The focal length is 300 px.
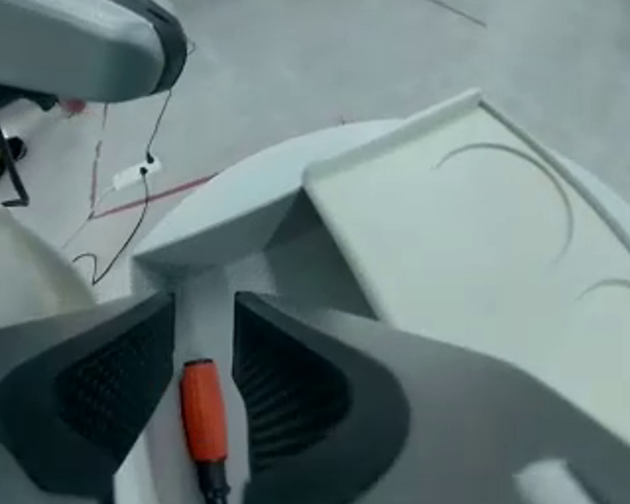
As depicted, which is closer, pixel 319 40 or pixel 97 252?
pixel 97 252

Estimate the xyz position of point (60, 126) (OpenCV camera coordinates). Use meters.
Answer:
(-1.457, -0.645, 1.196)

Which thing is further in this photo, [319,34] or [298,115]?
[319,34]

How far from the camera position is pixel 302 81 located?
1301mm

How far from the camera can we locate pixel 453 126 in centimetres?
19.6

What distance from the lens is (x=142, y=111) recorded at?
1.225 metres

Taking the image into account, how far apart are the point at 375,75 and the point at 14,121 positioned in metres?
2.410

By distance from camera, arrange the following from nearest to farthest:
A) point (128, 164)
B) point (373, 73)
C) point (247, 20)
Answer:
point (128, 164) < point (373, 73) < point (247, 20)

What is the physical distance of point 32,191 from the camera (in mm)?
993

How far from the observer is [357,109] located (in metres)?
1.216

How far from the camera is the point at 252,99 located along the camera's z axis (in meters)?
1.253

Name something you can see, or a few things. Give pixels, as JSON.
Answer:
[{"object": "screwdriver", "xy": [203, 416]}]

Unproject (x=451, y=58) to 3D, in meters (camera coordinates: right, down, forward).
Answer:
(0.770, -0.900, 1.348)

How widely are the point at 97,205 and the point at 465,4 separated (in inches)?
98.47

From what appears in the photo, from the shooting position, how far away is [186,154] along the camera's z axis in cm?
110.4

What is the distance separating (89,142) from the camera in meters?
1.132

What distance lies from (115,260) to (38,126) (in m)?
1.328

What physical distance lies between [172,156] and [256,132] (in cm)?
37.9
